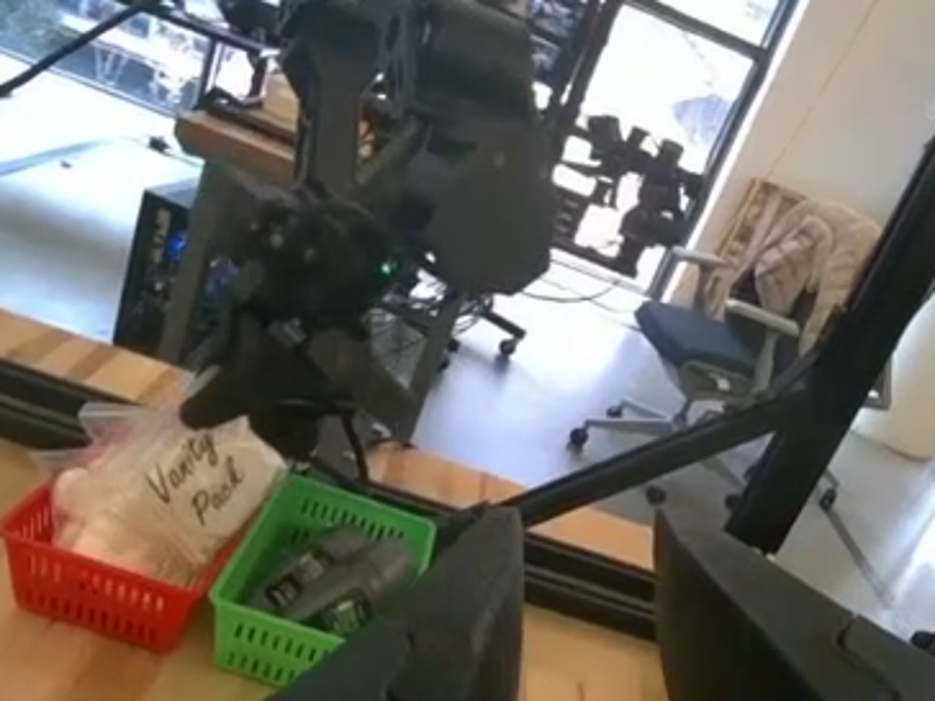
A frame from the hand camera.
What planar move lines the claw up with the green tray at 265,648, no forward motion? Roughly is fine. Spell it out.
Sixteen centimetres left, then twenty-three centimetres down.
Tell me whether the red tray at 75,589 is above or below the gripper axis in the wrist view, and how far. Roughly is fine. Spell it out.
Twenty centimetres down.
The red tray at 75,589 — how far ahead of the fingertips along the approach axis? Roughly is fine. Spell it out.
Twenty-nine centimetres.
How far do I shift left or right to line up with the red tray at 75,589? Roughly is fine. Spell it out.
Twenty-six centimetres left.
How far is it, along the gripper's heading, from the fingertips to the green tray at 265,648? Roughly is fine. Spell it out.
Twenty-nine centimetres.
